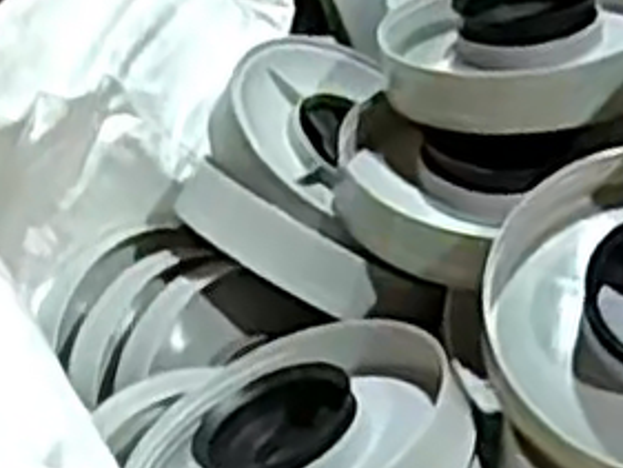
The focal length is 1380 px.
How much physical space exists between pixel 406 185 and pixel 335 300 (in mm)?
70

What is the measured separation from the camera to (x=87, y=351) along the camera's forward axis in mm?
745

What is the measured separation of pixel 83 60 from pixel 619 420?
38.3 cm

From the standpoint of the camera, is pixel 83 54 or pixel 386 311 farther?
pixel 83 54

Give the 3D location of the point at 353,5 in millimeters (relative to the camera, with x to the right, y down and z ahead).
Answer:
(27, -149, 905)

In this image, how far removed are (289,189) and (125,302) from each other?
0.374 feet

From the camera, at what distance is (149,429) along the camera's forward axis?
0.65 m

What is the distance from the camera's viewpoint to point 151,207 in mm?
812

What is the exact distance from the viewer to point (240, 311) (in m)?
0.75

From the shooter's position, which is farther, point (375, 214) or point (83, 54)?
point (83, 54)

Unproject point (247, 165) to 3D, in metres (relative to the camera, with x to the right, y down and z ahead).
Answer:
(-0.035, -0.037, 0.748)

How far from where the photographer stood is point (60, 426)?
539 millimetres

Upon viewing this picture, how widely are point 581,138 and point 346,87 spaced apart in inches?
6.93

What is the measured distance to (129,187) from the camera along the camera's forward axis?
803 millimetres

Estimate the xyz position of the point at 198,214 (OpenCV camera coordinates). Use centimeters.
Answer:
(-6.2, -1.1, 75.7)

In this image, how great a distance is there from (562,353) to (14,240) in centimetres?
32.1

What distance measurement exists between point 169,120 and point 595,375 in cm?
33.5

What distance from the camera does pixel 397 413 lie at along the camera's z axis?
60.6cm

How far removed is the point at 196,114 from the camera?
83.8cm

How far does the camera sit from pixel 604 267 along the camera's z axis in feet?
1.97
